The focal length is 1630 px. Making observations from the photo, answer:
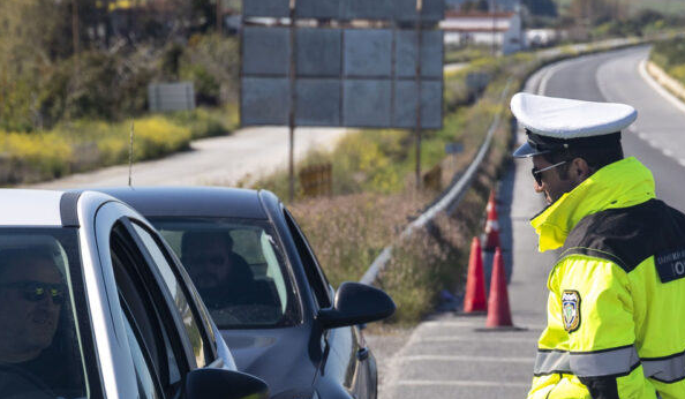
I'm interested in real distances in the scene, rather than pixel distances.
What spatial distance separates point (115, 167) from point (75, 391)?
171 feet

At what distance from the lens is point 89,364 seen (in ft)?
12.1

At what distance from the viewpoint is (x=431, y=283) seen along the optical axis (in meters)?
17.2

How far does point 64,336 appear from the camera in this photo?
12.6 feet

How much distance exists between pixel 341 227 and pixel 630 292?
13904 mm

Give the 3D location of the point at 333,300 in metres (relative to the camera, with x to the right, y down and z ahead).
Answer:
(-0.04, 0.42, 6.81)

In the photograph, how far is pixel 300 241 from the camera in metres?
7.24

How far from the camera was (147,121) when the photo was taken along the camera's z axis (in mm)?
68180

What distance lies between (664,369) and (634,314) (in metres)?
0.18

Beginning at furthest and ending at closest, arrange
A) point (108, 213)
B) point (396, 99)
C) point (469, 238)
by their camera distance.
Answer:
point (396, 99) → point (469, 238) → point (108, 213)

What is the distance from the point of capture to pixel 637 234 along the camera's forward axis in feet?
13.1

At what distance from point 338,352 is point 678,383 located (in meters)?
2.78

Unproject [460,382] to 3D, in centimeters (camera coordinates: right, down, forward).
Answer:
(86, 133, 1180)

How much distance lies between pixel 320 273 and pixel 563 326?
3.29 metres

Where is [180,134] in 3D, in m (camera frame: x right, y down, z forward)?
(-6.69, -2.69, 67.26)

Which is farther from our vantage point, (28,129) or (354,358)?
(28,129)

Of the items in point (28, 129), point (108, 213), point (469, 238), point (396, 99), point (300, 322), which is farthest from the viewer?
point (28, 129)

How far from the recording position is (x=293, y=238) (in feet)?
23.7

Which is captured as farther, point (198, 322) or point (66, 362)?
point (198, 322)

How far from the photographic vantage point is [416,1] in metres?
34.5

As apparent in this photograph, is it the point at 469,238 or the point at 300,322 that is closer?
the point at 300,322

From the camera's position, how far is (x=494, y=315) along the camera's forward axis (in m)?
15.0

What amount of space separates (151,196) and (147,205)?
0.13 m
